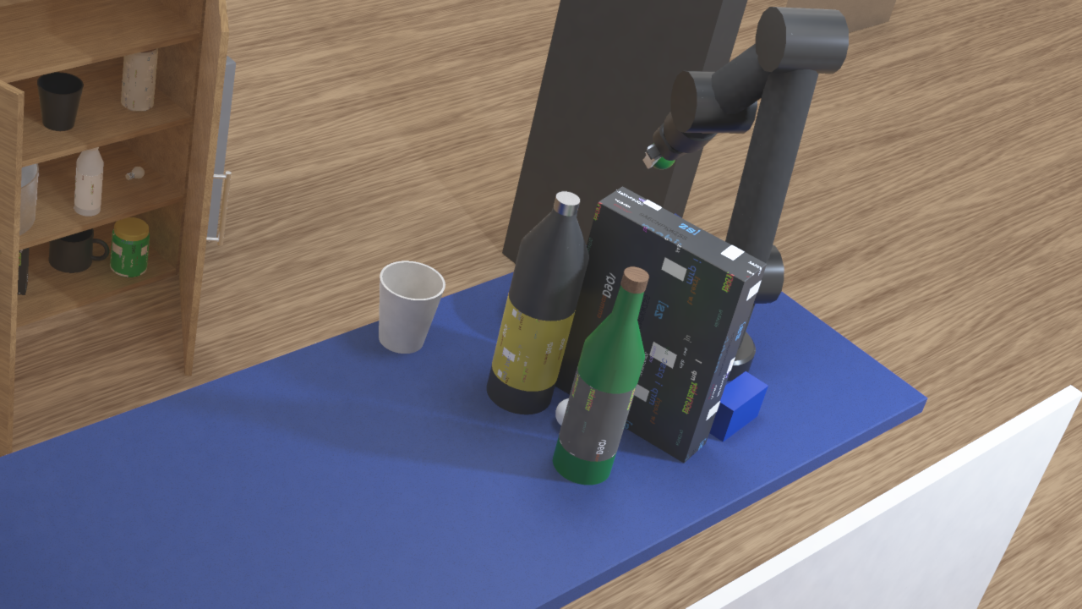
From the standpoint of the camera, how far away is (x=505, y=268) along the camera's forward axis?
407.2 centimetres

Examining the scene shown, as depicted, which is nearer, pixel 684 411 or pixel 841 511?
pixel 684 411

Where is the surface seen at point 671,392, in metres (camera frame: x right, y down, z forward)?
(0.167, 0.113, 2.212)

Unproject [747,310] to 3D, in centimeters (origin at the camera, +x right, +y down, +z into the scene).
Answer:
(25.7, 0.8, 215.0)

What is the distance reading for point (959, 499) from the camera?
2.190m

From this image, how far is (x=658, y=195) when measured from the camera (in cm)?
367.9

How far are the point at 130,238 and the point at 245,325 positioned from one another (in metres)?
0.303

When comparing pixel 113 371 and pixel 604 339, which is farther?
pixel 113 371

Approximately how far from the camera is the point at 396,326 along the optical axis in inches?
89.86

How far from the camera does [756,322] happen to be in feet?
8.344

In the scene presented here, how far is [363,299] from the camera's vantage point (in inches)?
152.08

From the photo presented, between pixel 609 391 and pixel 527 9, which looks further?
pixel 527 9

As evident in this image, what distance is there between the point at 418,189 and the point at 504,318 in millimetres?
2093

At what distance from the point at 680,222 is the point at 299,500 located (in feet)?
1.894

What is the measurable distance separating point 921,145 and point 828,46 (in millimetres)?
2942

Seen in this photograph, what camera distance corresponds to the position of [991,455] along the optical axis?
2.179 m

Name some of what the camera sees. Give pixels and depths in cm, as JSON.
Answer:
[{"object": "block", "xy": [738, 405], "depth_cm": 228.1}]

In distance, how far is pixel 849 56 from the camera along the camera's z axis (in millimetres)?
5392
